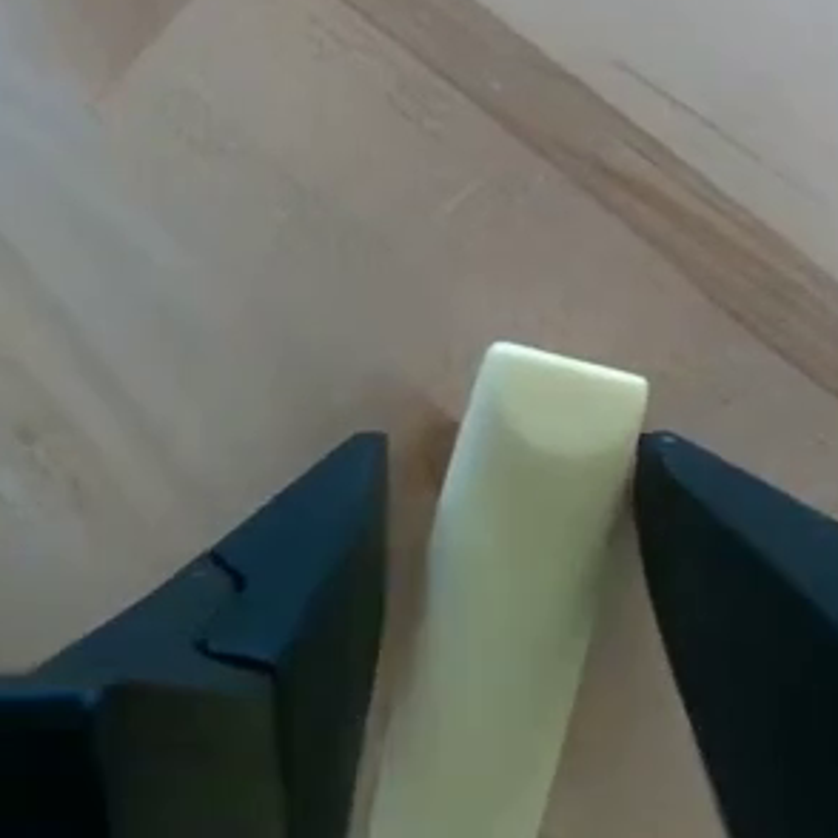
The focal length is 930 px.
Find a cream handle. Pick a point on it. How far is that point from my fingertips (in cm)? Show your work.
Where the fingertips would meet: at (534, 486), depth ~ 10.9 cm
Cream handle: at (508, 562), depth ~ 8.8 cm
Ahead = object depth - fingertip depth = 8.8 - 10.9 = -2.1 cm
Right of the fingertips ~ -0.4 cm
Down from the fingertips ~ 0.4 cm
Total distance = sqrt(ahead**2 + right**2 + down**2) = sqrt((-2.1)**2 + (-0.4)**2 + 0.4**2) = 2.2 cm
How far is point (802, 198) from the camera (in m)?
0.10
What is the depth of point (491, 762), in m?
0.09
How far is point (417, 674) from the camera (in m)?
0.09
